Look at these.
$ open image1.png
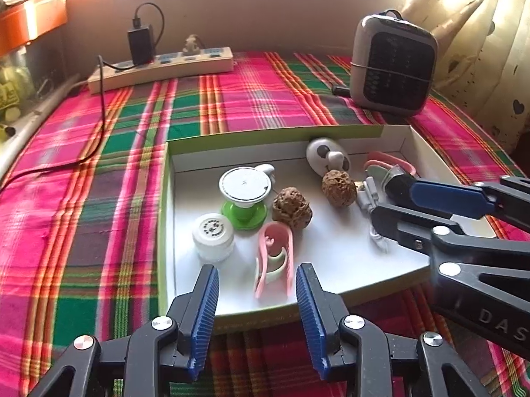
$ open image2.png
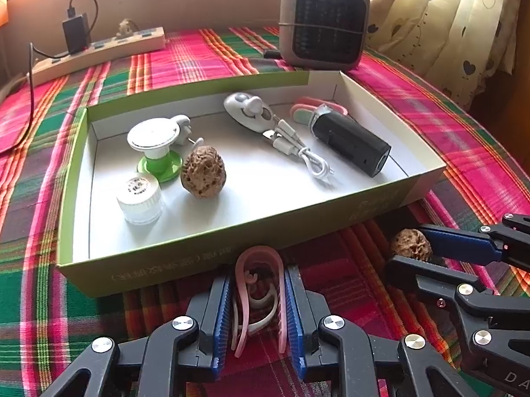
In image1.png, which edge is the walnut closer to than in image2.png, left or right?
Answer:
Right.
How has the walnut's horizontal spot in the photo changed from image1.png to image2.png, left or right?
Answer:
Left.
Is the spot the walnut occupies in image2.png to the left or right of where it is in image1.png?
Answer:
Left.
